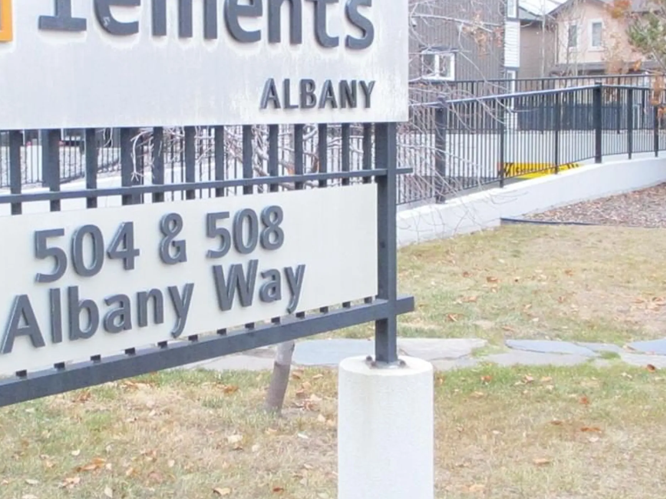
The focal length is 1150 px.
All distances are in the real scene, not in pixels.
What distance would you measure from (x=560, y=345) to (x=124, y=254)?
506 centimetres

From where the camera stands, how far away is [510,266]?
36.6 ft

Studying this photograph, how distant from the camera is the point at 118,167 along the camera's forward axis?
595 cm

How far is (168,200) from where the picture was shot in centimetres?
360

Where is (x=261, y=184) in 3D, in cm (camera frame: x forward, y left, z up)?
(393, 25, 22)

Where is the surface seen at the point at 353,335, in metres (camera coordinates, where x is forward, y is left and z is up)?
(8.08, -0.14, -0.60)

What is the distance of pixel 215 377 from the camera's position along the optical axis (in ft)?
22.7

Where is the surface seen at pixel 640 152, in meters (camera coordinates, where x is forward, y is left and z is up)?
(19.20, -4.93, 1.57)

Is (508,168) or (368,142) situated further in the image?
(508,168)

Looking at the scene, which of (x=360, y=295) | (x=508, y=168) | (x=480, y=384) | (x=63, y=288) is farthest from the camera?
(x=508, y=168)

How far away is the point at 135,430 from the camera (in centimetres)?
584

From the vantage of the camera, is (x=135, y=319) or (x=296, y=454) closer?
(x=135, y=319)

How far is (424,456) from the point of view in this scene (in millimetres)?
4202

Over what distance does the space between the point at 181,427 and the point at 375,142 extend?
88.0 inches

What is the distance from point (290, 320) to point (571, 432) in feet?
8.04

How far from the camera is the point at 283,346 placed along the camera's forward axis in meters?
6.00

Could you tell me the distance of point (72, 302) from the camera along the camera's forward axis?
125 inches

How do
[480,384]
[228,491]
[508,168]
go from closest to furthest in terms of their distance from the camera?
[228,491] → [480,384] → [508,168]

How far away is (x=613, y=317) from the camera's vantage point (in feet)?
29.2

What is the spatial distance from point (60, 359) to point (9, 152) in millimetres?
594

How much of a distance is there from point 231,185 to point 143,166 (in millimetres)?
1743

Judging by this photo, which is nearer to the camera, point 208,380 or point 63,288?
point 63,288

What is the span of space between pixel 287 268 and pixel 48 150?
3.52ft
